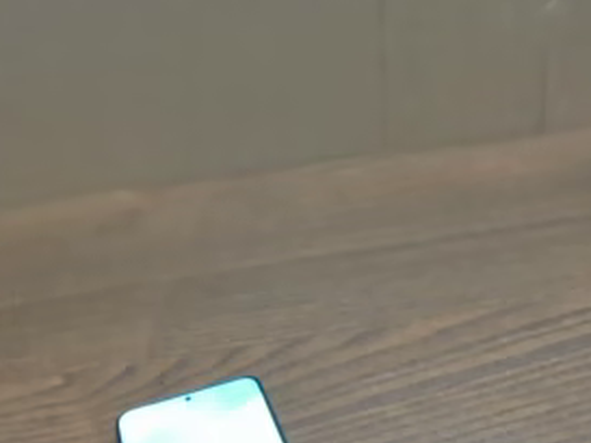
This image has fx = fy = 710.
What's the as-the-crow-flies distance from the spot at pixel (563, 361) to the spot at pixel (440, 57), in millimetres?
326 millimetres.
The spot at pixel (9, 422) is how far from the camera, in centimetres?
36.2 centimetres.
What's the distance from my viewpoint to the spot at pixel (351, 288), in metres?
0.445 metres.
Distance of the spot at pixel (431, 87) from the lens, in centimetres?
62.0 centimetres.
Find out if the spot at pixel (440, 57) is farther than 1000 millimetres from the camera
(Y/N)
N.
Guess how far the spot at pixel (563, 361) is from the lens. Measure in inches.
14.3 inches.
